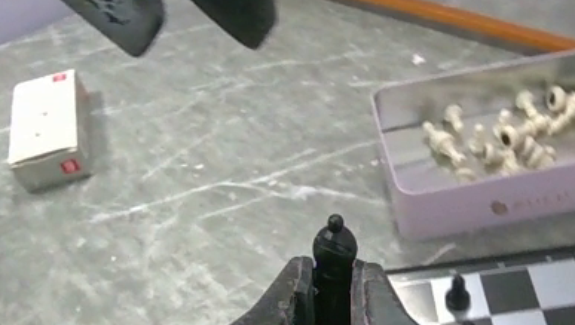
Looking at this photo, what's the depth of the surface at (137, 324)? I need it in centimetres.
44.4 cm
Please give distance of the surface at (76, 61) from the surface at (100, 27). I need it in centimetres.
56.4 cm
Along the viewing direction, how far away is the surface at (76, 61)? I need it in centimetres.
68.3 cm
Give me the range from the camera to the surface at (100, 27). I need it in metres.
0.150 m
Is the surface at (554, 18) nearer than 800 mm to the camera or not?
Yes
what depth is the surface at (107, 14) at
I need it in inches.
5.8 in
